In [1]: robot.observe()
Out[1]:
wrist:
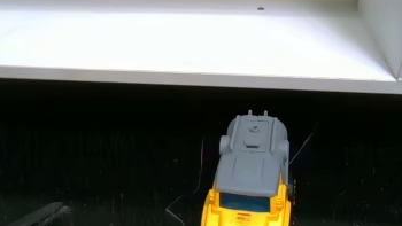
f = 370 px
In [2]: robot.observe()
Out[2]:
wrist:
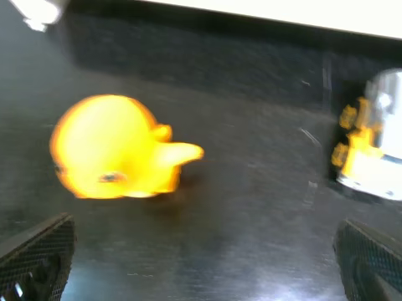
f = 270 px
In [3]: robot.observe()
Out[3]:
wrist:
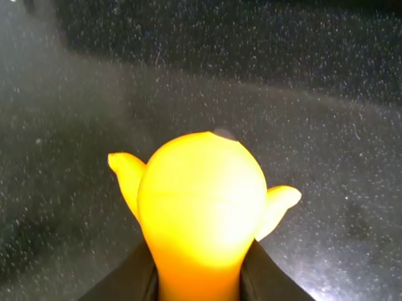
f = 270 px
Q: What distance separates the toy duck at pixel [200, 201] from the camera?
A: Around 0.066 meters.
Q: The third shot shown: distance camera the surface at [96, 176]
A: Around 0.206 meters.
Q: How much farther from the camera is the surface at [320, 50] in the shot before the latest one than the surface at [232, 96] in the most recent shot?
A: 0.119 meters.
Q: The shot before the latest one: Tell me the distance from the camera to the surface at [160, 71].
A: Around 0.345 meters.
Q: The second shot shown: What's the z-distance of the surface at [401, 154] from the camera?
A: Around 0.224 meters.
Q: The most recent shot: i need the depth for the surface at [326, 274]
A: Around 0.186 meters.
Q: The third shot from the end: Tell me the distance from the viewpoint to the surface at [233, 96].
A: Around 0.460 meters.
